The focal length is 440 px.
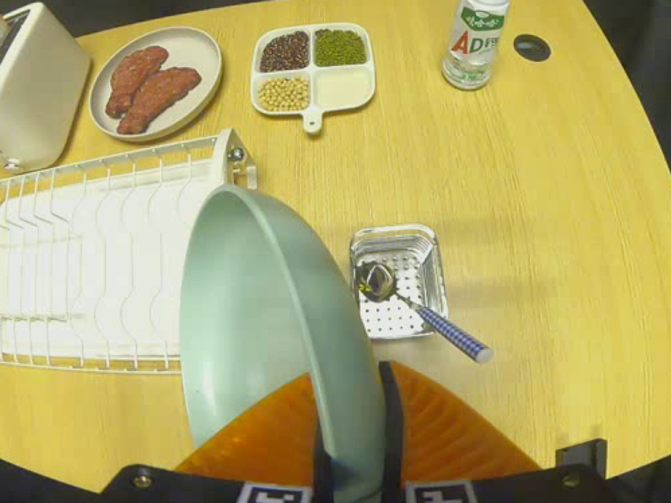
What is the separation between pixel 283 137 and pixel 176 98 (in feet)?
0.53

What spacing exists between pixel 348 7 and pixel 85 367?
641mm

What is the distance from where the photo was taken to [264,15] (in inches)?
21.73

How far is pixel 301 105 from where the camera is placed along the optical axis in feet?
1.56

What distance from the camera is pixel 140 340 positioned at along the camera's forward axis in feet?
1.39

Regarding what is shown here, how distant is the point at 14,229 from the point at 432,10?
26.77 inches

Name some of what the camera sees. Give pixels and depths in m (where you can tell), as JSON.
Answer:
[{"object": "small square perforated basket", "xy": [409, 277], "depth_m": 0.401}, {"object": "plate", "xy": [266, 314]}, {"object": "wooden counter", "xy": [543, 233], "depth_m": 0.418}, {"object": "small labelled bottle", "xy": [476, 28], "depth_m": 0.366}, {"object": "white wire dish rack", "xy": [71, 260]}, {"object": "cream toaster", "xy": [18, 85], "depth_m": 0.392}]

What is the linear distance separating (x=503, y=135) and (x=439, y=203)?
127 mm

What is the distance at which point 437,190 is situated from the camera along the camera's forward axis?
0.45 metres

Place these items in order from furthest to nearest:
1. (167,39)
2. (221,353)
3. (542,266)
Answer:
(167,39) → (542,266) → (221,353)

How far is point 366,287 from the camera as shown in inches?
15.67

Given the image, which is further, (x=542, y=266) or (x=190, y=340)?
(x=542, y=266)

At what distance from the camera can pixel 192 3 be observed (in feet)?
2.02

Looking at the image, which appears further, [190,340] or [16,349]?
[16,349]

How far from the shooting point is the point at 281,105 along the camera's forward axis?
480 millimetres

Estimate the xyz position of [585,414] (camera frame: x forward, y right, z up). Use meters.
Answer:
(0.354, 0.237, -0.193)

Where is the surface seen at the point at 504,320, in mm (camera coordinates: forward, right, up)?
(397, 160, -80)

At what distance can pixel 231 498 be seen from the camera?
7.0 cm
